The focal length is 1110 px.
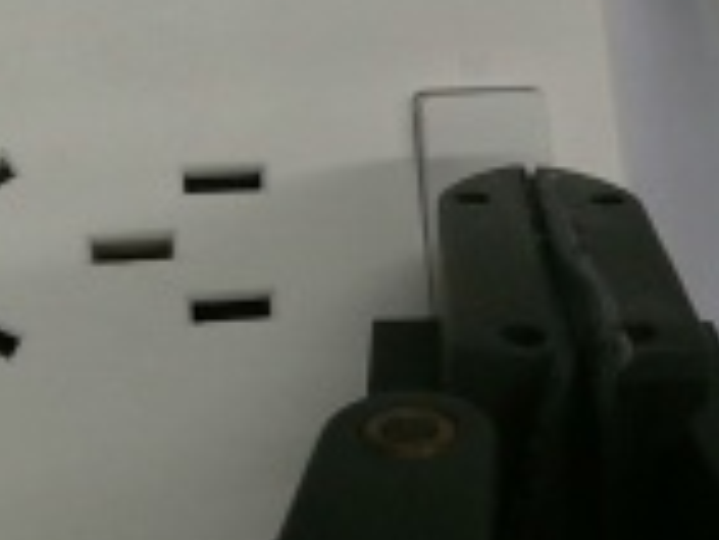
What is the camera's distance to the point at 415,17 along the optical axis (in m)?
0.12

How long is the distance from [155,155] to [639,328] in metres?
0.05

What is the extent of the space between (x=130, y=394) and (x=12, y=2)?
1.59 inches

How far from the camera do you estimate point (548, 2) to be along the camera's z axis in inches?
4.63

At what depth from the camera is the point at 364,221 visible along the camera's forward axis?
11.2cm

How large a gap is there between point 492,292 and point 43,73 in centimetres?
5.3

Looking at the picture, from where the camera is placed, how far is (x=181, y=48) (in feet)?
0.37

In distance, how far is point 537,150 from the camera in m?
0.12

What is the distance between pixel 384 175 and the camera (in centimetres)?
11.3

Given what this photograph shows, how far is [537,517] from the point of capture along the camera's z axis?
79 millimetres

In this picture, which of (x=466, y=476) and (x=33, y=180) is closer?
(x=466, y=476)

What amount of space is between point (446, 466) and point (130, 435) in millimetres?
45

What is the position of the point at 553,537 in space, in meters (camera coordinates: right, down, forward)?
(0.014, 0.020, 0.080)

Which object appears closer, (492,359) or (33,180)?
(492,359)

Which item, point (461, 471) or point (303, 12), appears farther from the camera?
point (303, 12)

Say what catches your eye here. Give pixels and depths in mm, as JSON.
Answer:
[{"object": "white power strip", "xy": [140, 28], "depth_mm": 112}]

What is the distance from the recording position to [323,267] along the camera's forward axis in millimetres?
111

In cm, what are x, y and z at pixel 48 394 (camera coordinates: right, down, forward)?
(-2.9, 1.2, 10.6)
